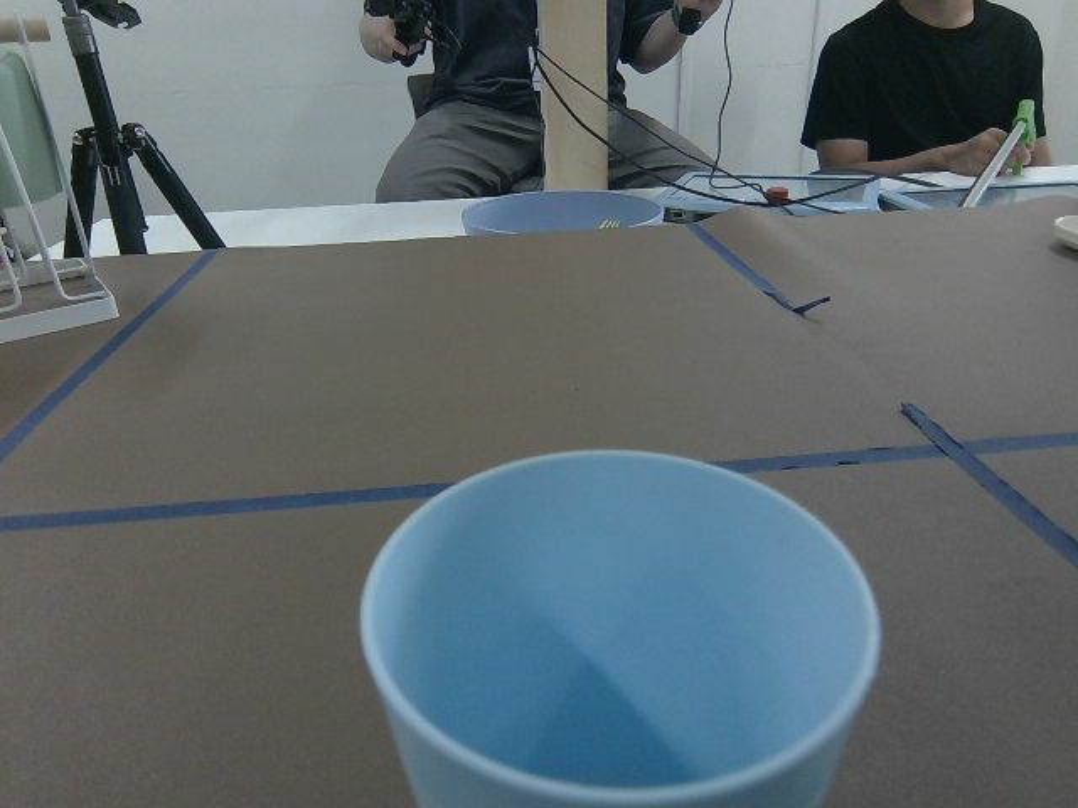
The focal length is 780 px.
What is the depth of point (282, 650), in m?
0.231
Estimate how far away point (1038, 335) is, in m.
0.423
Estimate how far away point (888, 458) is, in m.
0.317
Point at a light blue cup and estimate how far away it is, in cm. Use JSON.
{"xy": [597, 630], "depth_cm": 16.1}
